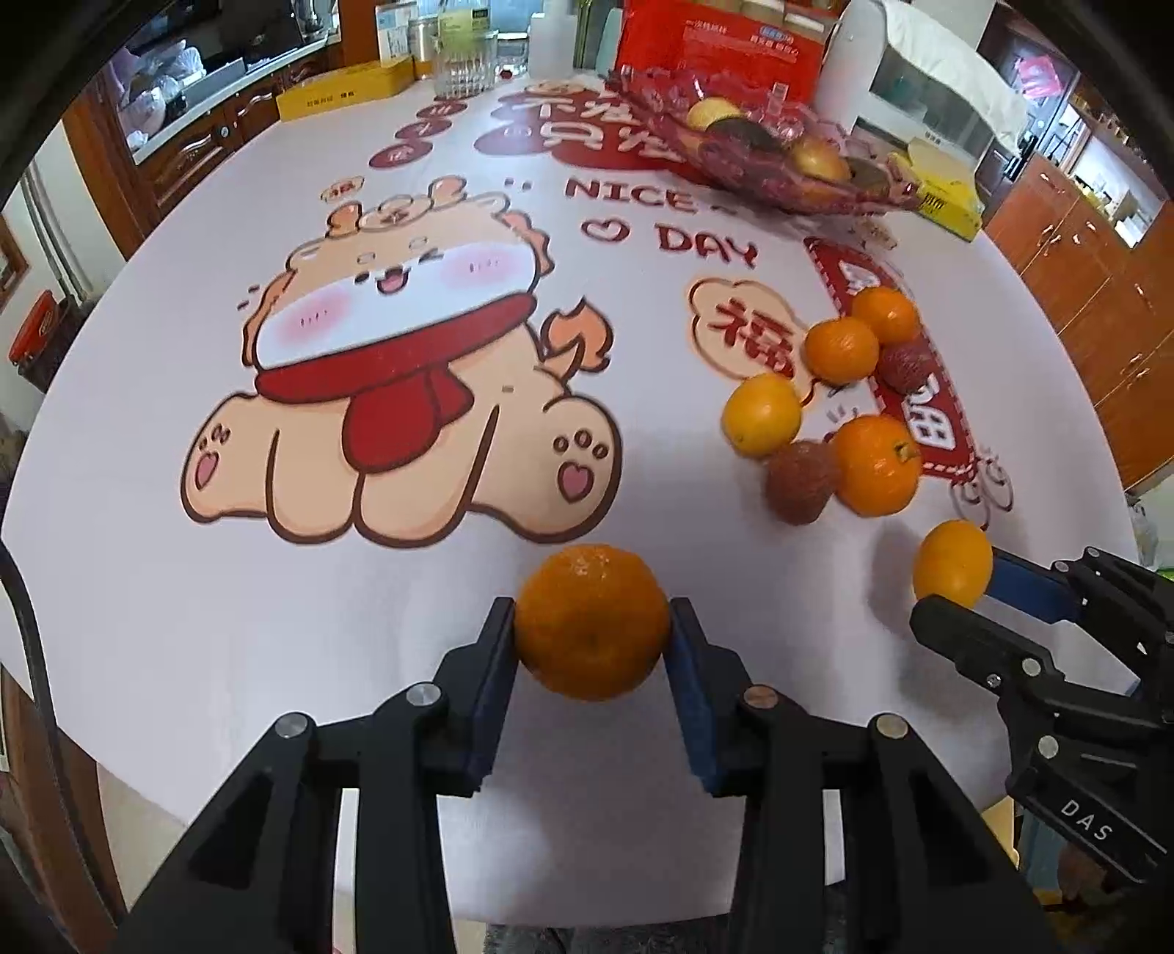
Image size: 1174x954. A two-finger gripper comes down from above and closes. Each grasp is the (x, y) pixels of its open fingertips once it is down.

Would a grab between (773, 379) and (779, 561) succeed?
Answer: Yes

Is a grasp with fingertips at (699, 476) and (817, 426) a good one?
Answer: No

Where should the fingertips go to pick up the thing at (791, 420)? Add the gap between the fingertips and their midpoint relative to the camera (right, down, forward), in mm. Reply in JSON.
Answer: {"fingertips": [[729, 478], [806, 432]], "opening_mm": 50, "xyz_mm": [78, -18, 177]}

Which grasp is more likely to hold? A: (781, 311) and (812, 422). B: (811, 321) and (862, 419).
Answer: B

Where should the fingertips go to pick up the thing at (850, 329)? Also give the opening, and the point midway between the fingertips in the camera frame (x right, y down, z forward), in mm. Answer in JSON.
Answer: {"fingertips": [[787, 328], [872, 404]], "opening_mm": 60, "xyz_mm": [128, -69, 202]}

